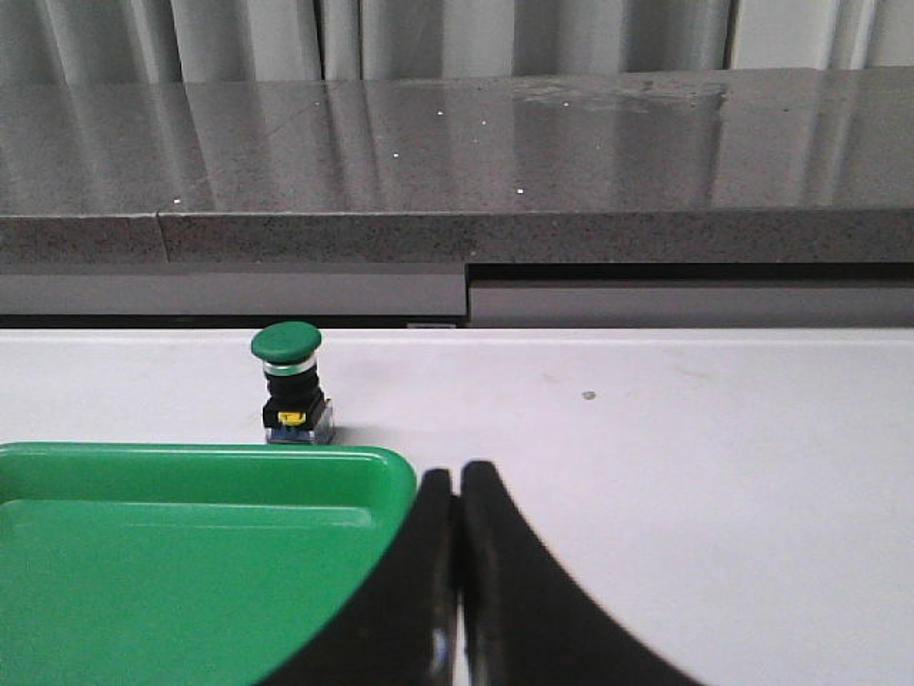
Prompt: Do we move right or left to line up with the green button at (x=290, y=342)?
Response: Left

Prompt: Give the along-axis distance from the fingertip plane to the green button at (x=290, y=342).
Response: 26.1 centimetres

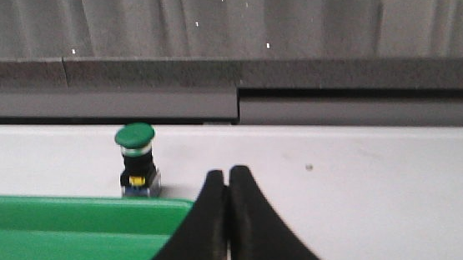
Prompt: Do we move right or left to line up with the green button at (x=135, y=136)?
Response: Left

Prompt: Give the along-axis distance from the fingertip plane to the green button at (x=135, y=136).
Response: 25.1 centimetres

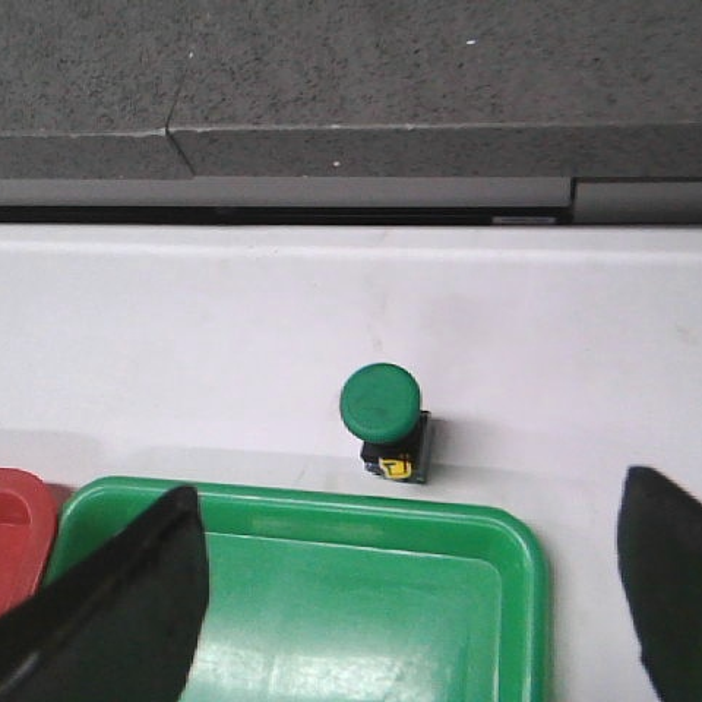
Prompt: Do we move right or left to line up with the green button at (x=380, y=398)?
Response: Left

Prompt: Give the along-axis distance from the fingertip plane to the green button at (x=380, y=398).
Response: 18.9 centimetres

